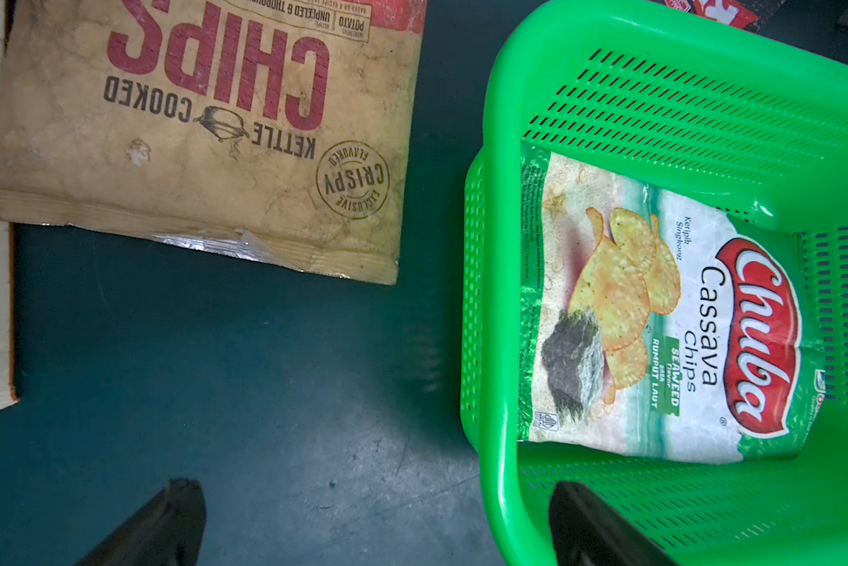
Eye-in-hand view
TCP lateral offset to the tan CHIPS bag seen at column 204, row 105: Left by 0.093m.
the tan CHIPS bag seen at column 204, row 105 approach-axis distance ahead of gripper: 0.157m.
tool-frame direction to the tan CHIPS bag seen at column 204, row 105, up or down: Up.
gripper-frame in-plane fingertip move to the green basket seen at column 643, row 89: Right by 0.146m; up by 0.090m.
